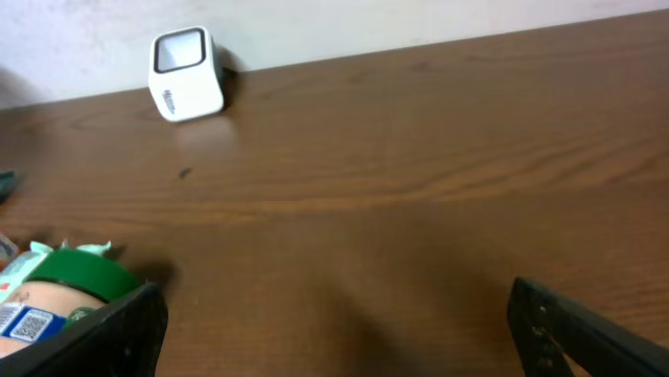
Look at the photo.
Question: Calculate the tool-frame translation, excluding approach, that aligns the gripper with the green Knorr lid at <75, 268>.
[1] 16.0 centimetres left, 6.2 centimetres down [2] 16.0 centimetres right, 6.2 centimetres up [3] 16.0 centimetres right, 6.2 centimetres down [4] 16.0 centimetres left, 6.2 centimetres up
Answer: [1]

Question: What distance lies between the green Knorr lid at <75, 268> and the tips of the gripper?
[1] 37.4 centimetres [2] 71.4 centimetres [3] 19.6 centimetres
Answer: [3]

